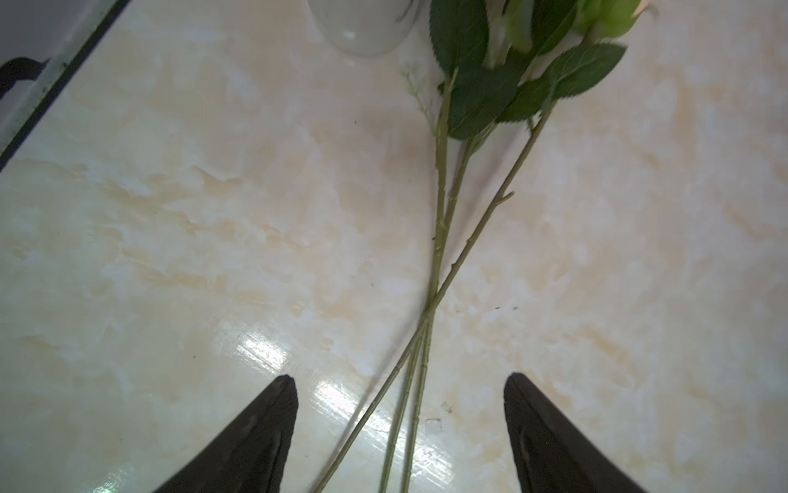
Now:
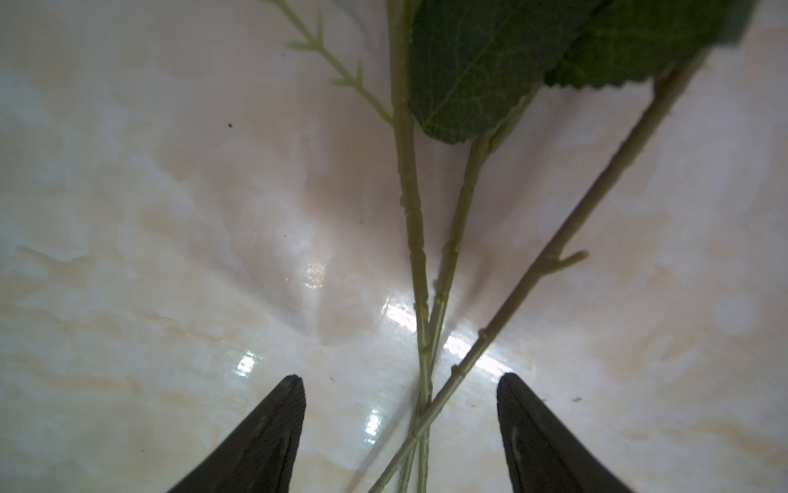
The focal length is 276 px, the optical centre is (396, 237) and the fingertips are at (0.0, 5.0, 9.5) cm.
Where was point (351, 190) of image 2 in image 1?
[407, 163]
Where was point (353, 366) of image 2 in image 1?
[388, 275]
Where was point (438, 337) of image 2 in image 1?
[441, 255]
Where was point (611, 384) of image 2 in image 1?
[532, 297]
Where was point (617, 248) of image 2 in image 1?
[527, 195]
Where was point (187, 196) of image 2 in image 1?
[319, 152]
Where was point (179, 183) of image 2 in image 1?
[317, 144]
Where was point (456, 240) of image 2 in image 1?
[455, 193]
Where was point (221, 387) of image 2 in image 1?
[290, 290]
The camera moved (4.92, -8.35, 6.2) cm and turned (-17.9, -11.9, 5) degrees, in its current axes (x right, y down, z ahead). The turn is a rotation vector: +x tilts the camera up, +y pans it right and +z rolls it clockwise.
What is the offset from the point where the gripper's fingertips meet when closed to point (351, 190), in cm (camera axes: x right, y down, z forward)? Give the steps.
Match in image 1: (407, 163)
Lens distortion: small
Corrected for the turn = (407, 163) rotated by (17.9, 11.9, -5) degrees = (460, 50)
Parallax in y = 50 - 190 = -140 px
Pixels from centre = 50 - 237 = -187 px
Depth = (focal length · move down - pixels from centre · move ahead) / parallax = (276 · (-8.35) - (-187) · 6.2) / (-140) = (-2304.6 - (-1159.4)) / (-140) = -1145.2 / (-140) = 8.2 cm
Right of the camera = (x - centre x) · depth / focal length = (351 - 396) · 8.2 / 276 = -1.3 cm
Down from the camera = (y - centre y) · depth / focal length = (190 - 237) · 8.2 / 276 = -1.4 cm
Offset = (right, down, depth) - fingertips = (-1.3, -1.4, 8.2) - (0.0, 5.0, 9.5) = (-1.3, -6.4, -1.3) cm
Between the fingers? no
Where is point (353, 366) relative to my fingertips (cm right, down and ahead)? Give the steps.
Match in image 1: (388, 275)
Lens distortion: small
Corrected for the turn = (388, 275) rotated by (17.9, 11.9, -5) degrees = (446, 186)
Parallax in y = 186 - 366 = -180 px
Pixels from centre = 186 - 237 = -51 px
Depth = (focal length · move down - pixels from centre · move ahead) / parallax = (276 · (-8.35) - (-51) · 6.2) / (-180) = (-2304.6 - (-316.2)) / (-180) = -1988.4 / (-180) = 11.0 cm
Right of the camera ≈ -1.7 cm
Down from the camera ≈ 4.8 cm
Offset = (right, down, depth) - fingertips = (-1.7, 4.8, 11.0) - (0.0, 5.0, 9.5) = (-1.7, -0.2, 1.5) cm
Between the fingers? maybe
